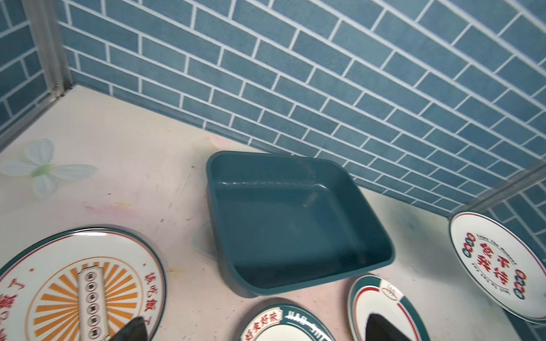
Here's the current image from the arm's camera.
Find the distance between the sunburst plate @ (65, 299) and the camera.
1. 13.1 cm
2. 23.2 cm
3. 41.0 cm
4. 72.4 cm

2

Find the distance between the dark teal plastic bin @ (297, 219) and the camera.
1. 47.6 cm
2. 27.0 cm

1

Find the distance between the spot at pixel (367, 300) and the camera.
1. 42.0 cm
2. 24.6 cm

1

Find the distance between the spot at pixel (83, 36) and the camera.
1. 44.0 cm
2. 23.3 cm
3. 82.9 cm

1

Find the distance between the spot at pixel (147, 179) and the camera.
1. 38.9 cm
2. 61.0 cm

1

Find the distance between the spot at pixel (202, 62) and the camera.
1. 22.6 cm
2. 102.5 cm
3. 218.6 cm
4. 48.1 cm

4

